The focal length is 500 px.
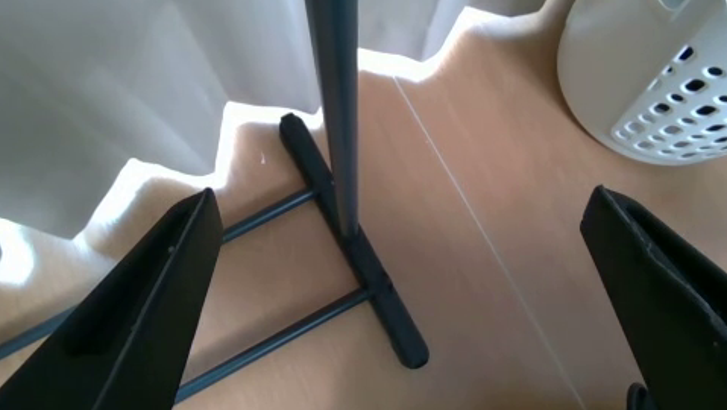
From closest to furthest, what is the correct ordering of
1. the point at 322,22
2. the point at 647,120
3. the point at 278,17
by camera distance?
1. the point at 322,22
2. the point at 278,17
3. the point at 647,120

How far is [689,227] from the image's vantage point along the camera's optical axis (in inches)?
29.14

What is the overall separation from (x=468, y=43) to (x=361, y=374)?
552mm

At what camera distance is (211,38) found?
0.590m

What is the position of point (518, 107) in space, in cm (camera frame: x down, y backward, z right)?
(-15.5, -79.7, 24.7)

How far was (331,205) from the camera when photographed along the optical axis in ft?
2.361

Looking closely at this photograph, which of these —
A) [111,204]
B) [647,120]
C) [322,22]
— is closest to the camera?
[322,22]

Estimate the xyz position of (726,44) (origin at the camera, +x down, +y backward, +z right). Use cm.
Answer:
(-14.8, -45.7, 33.5)

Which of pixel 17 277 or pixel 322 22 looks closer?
pixel 322 22

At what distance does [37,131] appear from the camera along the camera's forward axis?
0.536 meters

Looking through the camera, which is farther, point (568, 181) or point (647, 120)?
point (568, 181)

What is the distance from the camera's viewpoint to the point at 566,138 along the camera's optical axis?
2.563 ft

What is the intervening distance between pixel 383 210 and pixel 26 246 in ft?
1.732

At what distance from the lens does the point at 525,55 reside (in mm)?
824

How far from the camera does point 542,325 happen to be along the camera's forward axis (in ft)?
2.299

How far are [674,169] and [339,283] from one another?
0.549 meters

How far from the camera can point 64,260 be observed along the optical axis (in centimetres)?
72.8

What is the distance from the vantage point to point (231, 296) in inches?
27.96

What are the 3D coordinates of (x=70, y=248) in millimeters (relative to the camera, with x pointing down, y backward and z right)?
(64, -733, -432)

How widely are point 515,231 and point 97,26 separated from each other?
0.581m

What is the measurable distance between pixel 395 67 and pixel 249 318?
449 millimetres

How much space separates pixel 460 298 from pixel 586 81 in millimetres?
357

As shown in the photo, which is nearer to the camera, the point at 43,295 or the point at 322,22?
the point at 322,22
